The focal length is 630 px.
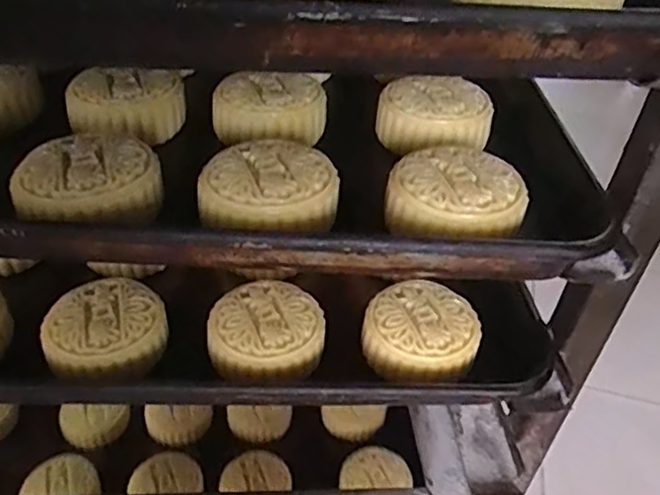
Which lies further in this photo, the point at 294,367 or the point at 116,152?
the point at 294,367

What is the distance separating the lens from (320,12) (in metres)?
0.194

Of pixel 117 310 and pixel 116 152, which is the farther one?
pixel 117 310

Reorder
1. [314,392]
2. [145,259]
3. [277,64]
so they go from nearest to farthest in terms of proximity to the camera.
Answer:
1. [277,64]
2. [145,259]
3. [314,392]

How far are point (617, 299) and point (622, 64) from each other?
0.533 ft

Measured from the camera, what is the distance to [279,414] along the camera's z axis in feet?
2.096

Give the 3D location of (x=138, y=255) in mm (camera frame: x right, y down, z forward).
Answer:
(-84, 4, 271)

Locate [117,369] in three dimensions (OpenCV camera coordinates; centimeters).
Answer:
(-11.4, 6.6, 33.4)

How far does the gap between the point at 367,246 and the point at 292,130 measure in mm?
122

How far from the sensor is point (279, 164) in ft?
0.981

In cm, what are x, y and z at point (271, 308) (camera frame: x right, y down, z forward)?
(-3.4, 3.5, 36.3)

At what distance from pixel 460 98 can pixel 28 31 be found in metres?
0.242

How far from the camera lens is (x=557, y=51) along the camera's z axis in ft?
0.727

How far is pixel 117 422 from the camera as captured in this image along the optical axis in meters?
0.624

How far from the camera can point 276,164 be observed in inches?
11.74

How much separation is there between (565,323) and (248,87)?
0.762ft

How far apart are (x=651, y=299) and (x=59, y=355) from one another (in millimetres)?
2079

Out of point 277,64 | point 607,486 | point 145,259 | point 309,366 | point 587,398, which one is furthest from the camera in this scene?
point 587,398

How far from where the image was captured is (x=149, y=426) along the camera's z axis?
0.626 meters

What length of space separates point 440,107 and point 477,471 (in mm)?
244

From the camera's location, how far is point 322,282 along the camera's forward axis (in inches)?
17.38

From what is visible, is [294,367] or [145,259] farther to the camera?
[294,367]

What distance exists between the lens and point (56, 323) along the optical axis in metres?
0.346
